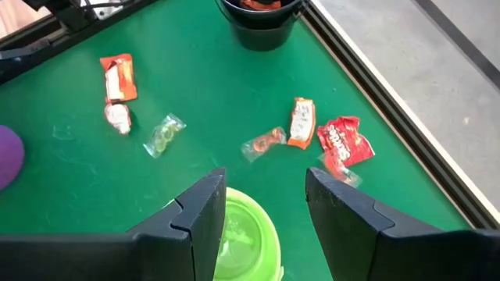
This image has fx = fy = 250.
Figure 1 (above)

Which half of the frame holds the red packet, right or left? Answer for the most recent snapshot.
right
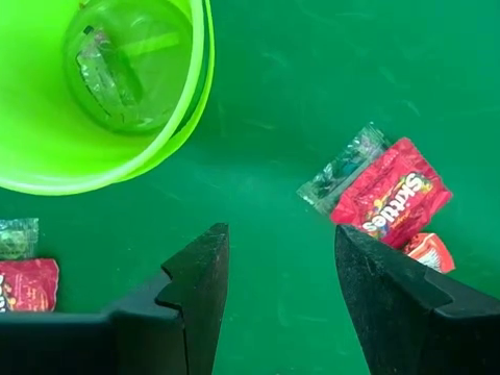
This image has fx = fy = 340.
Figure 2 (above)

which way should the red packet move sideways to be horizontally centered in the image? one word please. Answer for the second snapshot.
right
